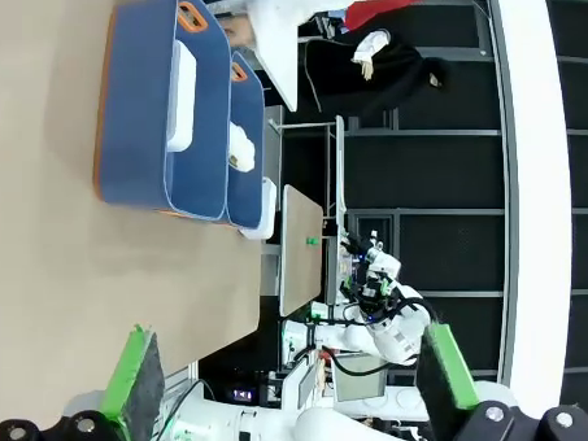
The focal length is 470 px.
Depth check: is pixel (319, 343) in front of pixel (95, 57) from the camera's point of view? no
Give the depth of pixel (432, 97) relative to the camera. Its depth is about 3.9 m.
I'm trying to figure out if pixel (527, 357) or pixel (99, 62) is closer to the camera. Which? It looks like pixel (99, 62) is nearer.
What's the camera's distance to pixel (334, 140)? Roughly 4.0 m.
